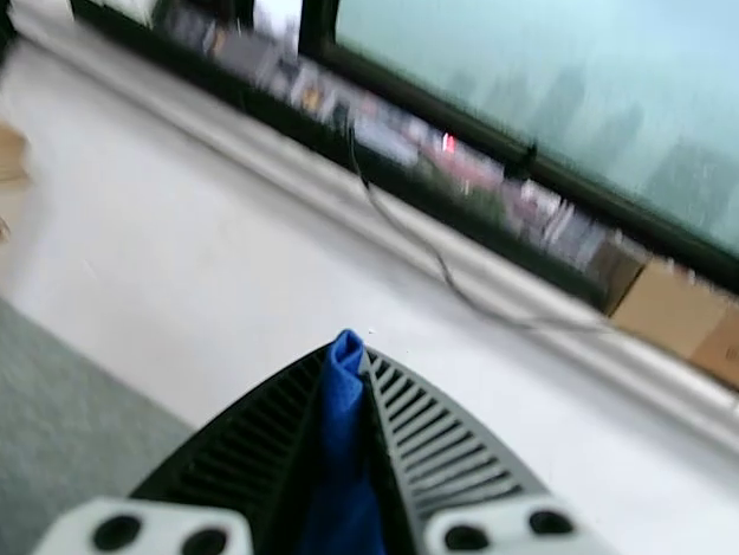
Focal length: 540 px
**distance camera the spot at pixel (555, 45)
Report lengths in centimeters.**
56

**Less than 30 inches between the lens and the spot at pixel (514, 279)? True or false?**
true

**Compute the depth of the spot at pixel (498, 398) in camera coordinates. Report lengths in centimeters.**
41

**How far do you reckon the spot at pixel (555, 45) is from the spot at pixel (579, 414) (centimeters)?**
38

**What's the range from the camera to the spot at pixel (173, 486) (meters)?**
0.08

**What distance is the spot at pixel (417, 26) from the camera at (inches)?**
23

